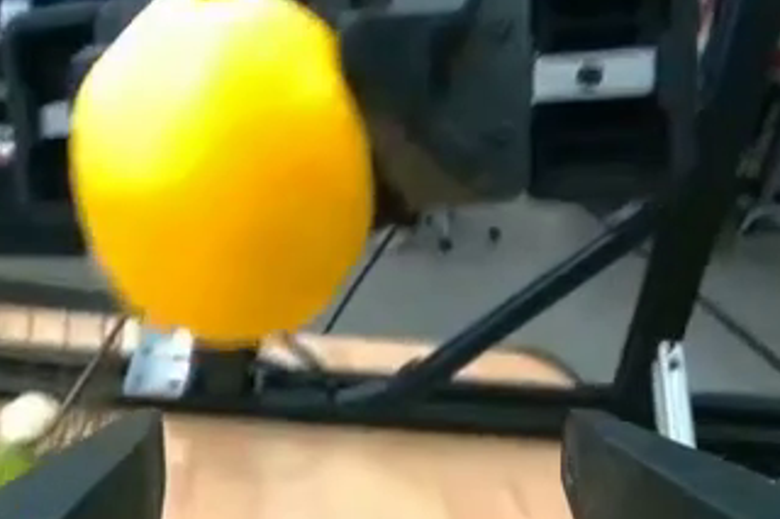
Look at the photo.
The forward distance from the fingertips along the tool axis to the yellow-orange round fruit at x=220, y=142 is 0.027m.
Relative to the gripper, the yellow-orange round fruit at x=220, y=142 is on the left.
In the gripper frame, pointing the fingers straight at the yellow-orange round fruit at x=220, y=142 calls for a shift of 0.021m left and 0.040m up.
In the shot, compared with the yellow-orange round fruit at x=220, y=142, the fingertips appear lower.
